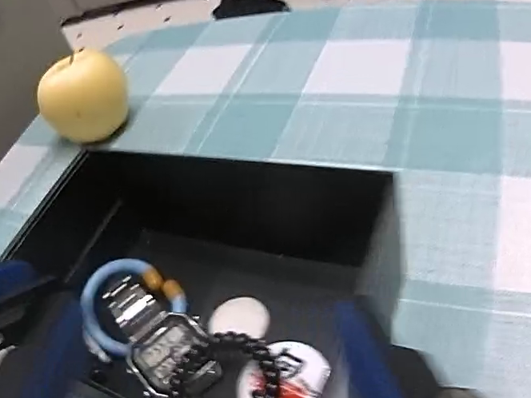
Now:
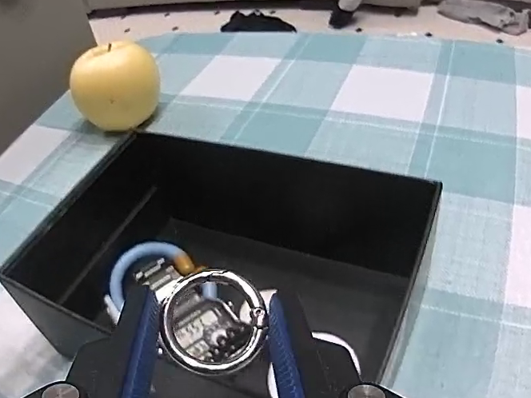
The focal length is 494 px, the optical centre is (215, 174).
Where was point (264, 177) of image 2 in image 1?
[218, 183]
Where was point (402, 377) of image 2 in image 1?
hidden
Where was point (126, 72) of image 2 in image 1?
[90, 83]
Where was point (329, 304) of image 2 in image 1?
[300, 307]
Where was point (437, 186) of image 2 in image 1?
[391, 177]
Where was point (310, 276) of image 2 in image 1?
[281, 278]
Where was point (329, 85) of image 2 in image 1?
[303, 66]
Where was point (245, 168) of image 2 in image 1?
[198, 175]
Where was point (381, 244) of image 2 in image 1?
[345, 240]
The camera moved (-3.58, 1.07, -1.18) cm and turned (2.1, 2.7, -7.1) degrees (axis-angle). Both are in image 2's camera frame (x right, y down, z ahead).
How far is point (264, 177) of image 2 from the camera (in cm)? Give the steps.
Same point in image 1: (218, 183)
Lens distortion: small
With the camera's turn undone = (218, 183) rotated by (-2.1, -2.7, 7.1) degrees = (192, 200)
Parallax in x = 192 − 264 = -72 px
Pixels from centre = 192 − 215 = -23 px
Depth = (focal length × move right − pixels from centre × move ahead) ÷ parallax = (494 × (-3.58) − (-23) × (-1.18)) ÷ (-72) = (-1768.52 − 27.14) ÷ (-72) = -1795.66 ÷ (-72) = 24.9 cm
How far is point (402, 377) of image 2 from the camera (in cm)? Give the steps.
Same point in image 1: hidden, so can't triangulate
Depth ≈ 20.6 cm
